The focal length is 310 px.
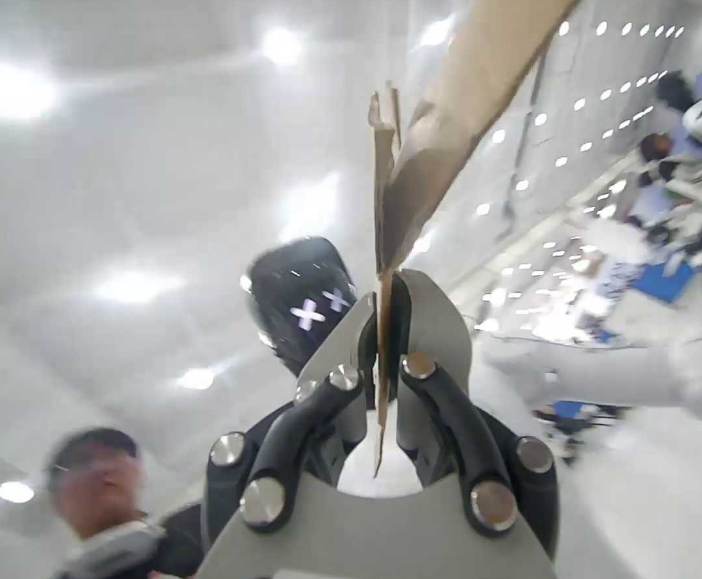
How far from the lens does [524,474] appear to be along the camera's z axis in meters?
0.060

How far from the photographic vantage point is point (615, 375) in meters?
0.421

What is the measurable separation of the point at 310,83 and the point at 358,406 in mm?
4080

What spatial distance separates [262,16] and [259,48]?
282 mm

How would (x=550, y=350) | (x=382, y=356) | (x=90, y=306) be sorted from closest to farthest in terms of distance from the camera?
(x=382, y=356) → (x=550, y=350) → (x=90, y=306)

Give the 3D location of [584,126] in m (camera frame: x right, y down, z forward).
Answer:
(4.165, -2.910, 5.052)

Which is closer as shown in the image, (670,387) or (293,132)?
(670,387)

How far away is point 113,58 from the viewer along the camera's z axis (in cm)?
276.0

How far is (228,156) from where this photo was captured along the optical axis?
11.291 ft

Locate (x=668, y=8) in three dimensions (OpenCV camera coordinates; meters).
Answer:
(5.411, -4.857, 4.325)

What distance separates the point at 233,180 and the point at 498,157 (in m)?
4.006

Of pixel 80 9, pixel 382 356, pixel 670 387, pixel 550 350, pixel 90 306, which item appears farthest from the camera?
pixel 90 306

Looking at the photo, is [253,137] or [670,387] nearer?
[670,387]

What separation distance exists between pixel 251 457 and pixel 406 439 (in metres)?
0.045

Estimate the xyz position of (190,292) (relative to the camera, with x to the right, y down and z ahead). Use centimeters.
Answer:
(-189.6, 1.6, 390.6)

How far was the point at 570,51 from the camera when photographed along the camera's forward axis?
4.277 meters

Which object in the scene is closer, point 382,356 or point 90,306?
point 382,356

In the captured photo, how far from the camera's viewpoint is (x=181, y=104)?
310.1cm

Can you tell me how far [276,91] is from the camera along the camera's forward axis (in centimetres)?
333.8

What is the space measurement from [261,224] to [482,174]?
352.2cm

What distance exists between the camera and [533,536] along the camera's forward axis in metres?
0.050

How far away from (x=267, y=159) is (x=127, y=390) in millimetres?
3364

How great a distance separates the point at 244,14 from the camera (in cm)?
294.3
